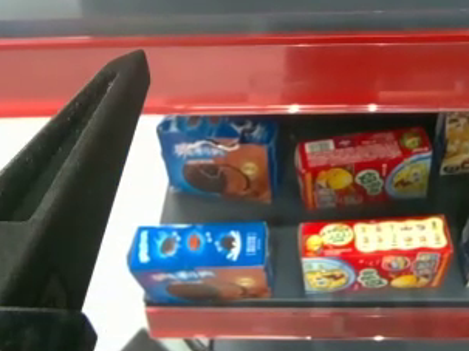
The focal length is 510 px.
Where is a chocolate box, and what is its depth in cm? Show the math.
Position in the image: (197, 263)
Edges: (129, 265), (268, 261)
Span in pixels = √((268 - 129)² + (265 - 261)²) = 139 px
Actual span ≈ 12.8 cm
Depth = focal length · actual span / span in pixels = 510 · 12.8 / 139 = 47.0 cm
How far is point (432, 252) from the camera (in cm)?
47.2
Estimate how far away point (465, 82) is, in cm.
24.2
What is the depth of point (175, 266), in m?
0.462
